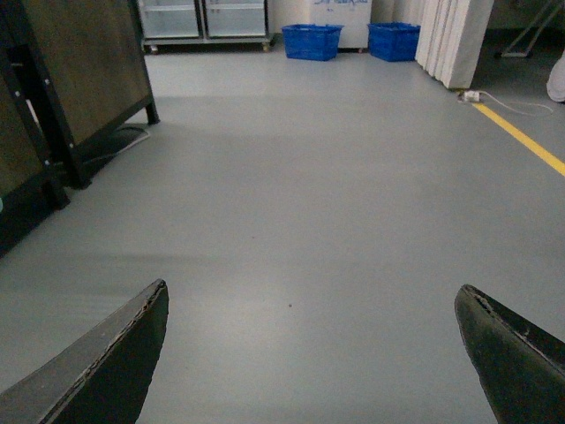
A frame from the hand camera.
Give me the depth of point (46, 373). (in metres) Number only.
0.065
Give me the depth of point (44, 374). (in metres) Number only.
0.065
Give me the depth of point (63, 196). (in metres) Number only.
1.159
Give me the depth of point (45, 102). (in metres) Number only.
1.089
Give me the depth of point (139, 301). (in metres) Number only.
0.085
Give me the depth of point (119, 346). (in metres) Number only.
0.073
